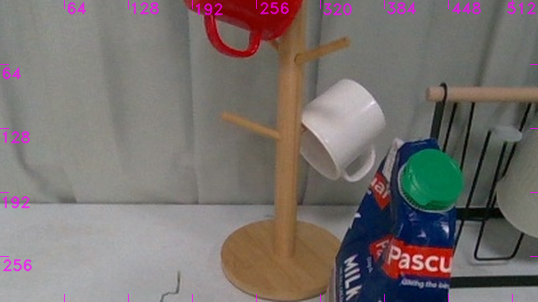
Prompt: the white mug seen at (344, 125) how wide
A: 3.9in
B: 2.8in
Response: B

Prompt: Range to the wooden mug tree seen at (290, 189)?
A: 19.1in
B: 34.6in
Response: A

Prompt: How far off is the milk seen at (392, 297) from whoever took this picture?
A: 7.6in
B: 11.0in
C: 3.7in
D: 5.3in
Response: B

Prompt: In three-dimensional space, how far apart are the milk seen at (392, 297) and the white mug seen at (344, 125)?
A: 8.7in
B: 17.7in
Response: A

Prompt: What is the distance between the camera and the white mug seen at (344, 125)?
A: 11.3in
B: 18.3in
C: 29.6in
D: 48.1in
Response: B

